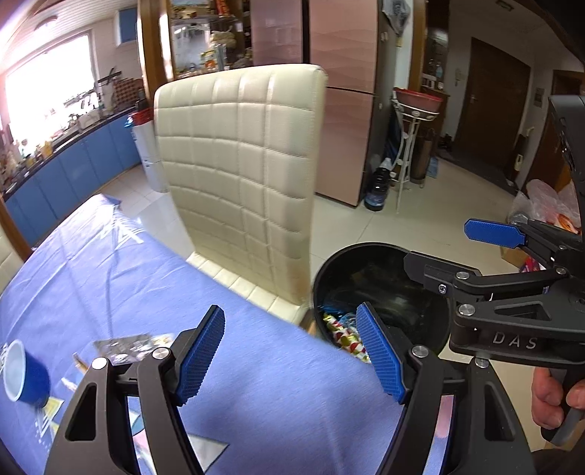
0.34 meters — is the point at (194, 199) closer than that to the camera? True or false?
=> false
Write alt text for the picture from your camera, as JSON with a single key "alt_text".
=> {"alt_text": "Black grippers with blue tips over a table with a blue patterned cover, with a cream padded chair and a kitchen area behind."}
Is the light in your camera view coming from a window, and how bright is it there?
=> Yes, it's very bright, almost washed out
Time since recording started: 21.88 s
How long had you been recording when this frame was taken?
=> 21.88 s
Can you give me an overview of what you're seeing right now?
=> I'm looking over a table with a blue and white patterned cover, with a black round container on it holding some colourful wrapped items. A cream padded chair stands behind the table, and beyond it is a tiled room with blue cabinets on the left and doorways at the back. Black gripper parts with blue tips reach in from the bottom and right, and a person's hand shows at the right edge.
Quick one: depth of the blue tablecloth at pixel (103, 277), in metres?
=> 0.235 meters
